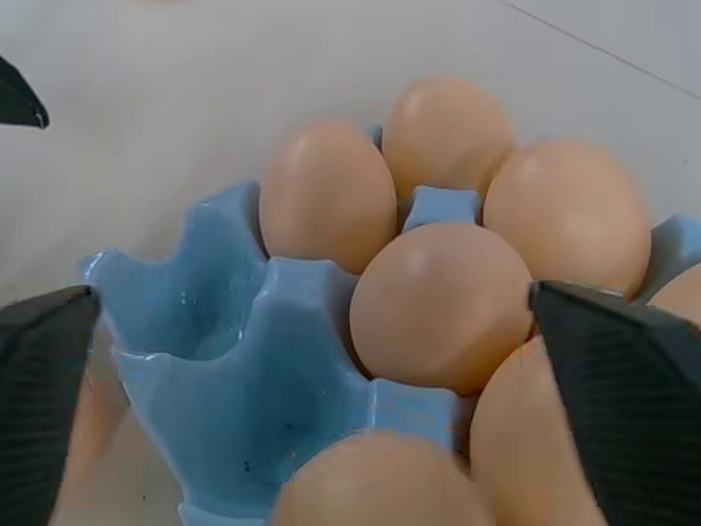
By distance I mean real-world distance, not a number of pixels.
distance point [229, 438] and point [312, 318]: 3.5 centimeters.
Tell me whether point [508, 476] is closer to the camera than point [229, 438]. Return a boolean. True
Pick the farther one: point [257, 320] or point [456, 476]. Point [257, 320].
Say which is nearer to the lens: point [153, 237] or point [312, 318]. Point [312, 318].
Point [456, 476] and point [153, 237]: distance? 15.1 centimeters.
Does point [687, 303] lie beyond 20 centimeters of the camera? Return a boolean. False
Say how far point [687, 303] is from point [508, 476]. 5.6 centimeters.
